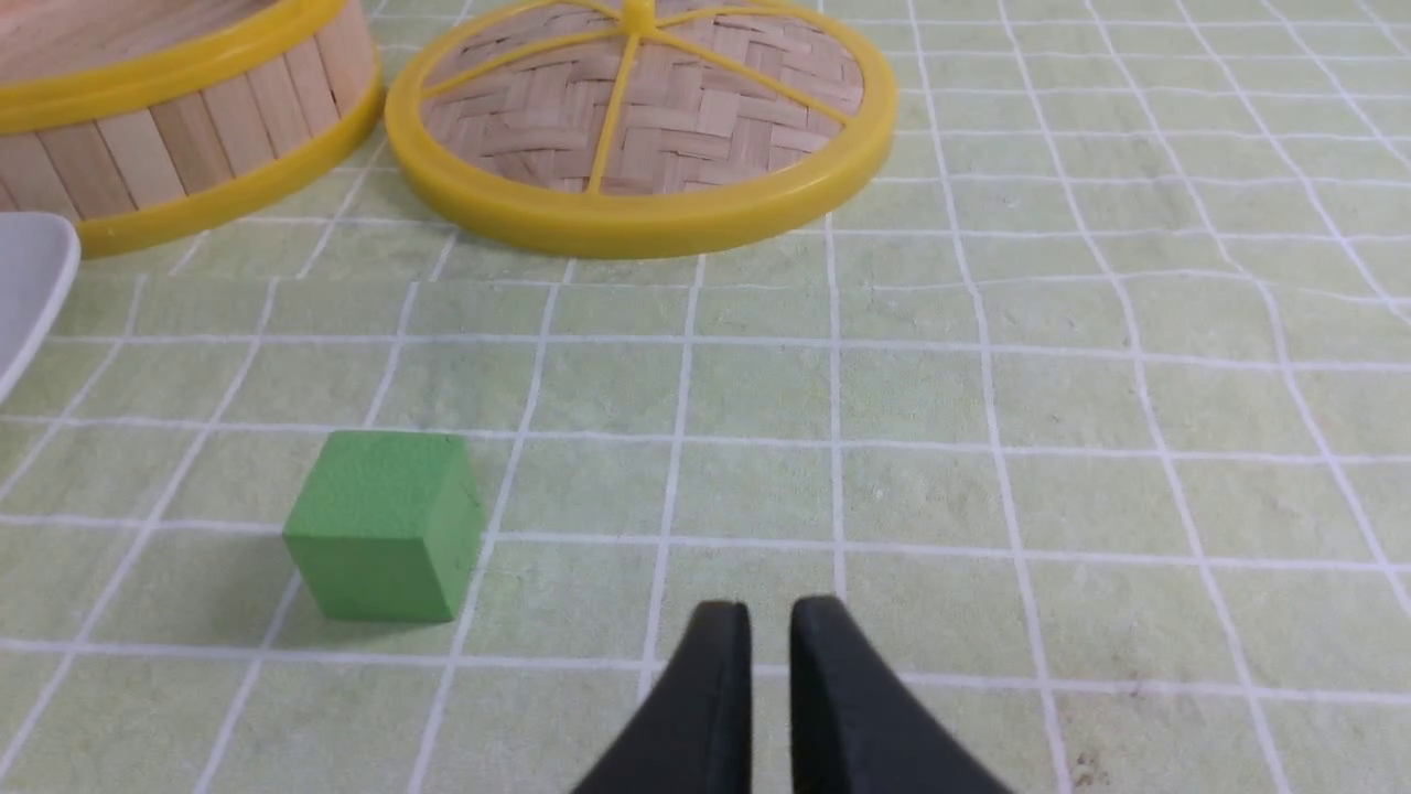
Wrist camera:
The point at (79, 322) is 0cm above the tabletop.
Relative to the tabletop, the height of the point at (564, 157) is 2cm.
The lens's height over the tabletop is 22cm.
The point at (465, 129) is 2cm above the tabletop.
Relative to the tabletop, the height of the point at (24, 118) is 6cm.
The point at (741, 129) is 2cm above the tabletop.
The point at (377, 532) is 3cm above the tabletop.
